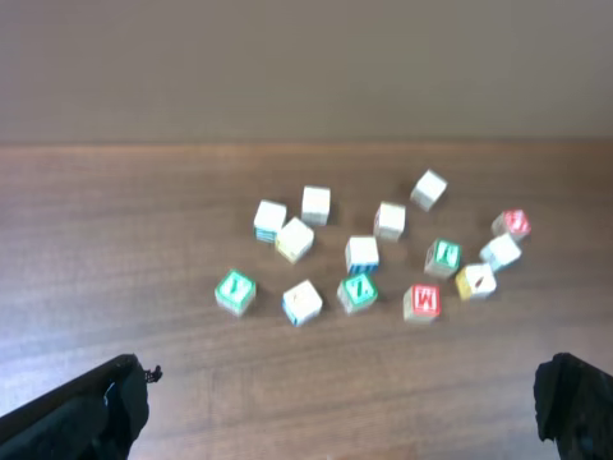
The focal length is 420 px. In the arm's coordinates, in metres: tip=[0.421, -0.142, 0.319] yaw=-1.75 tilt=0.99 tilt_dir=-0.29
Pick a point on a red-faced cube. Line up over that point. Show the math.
Red-faced cube: at (422, 299)
Spot straight below the gripper: (284, 444)
Error right in the picture ≈ 0.132 m
Error up in the picture ≈ 0.138 m
Picture right, in the arm's axes = (cos(yaw), sin(yaw)) = (cos(-1.75), sin(-1.75)) = (-0.178, -0.984)
Picture up, in the arm's axes = (-sin(yaw), cos(yaw)) = (0.984, -0.178)
Move = error right × picture right + error up × picture up = 0.132 × (-0.178, -0.984) + 0.138 × (0.984, -0.178) = (0.112, -0.154) m
Target = tip + move = (0.421, -0.142) + (0.112, -0.154) = (0.533, -0.296) m
Length of the move = √(0.112² + (-0.154)²) = 0.190 m
Already lined up (within 0.02 m)? 0.190 ≥ 0.02, so no
